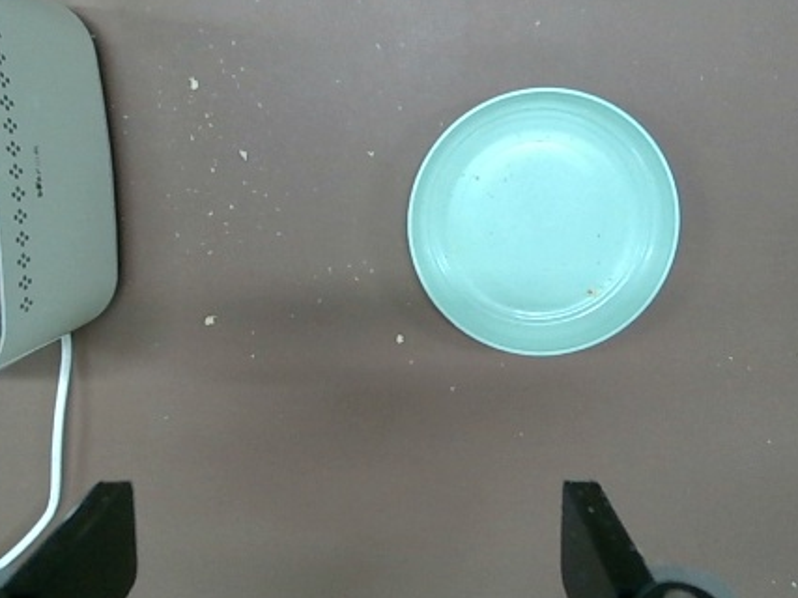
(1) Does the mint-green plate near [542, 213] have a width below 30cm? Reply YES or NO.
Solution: YES
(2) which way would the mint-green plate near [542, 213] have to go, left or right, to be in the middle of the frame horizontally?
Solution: left
